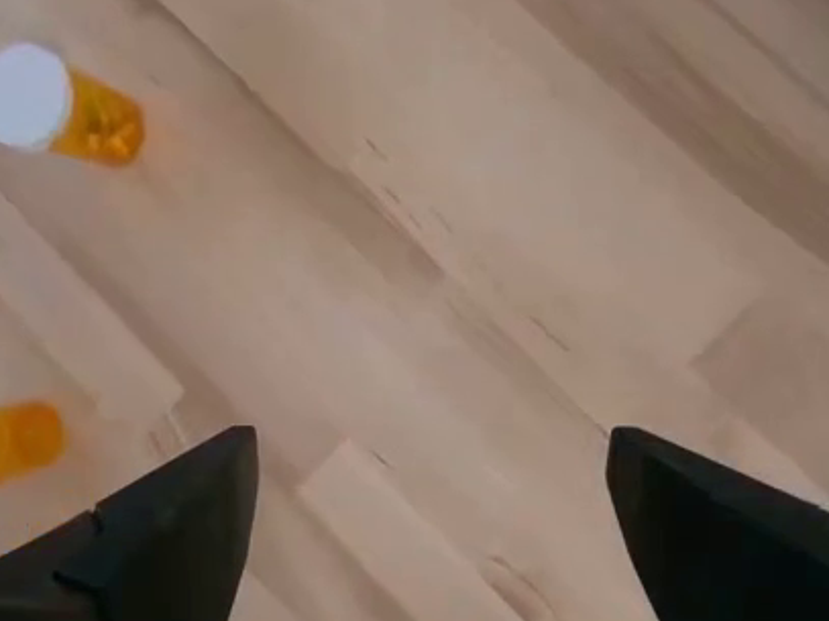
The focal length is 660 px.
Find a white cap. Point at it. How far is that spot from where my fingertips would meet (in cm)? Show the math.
Where the fingertips would meet: at (443, 451), depth ~ 10.9 cm
White cap: at (27, 92), depth ~ 28.7 cm
Ahead = object depth - fingertip depth = 28.7 - 10.9 = 17.8 cm
Right of the fingertips ~ -16.5 cm
Down from the fingertips ~ -12.7 cm
Straight-line distance = sqrt(ahead**2 + right**2 + down**2) = sqrt(17.8**2 + (-16.5)**2 + (-12.7)**2) = 27.4 cm
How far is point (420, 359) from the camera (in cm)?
31.9
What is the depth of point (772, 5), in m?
0.273
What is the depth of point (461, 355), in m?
0.314
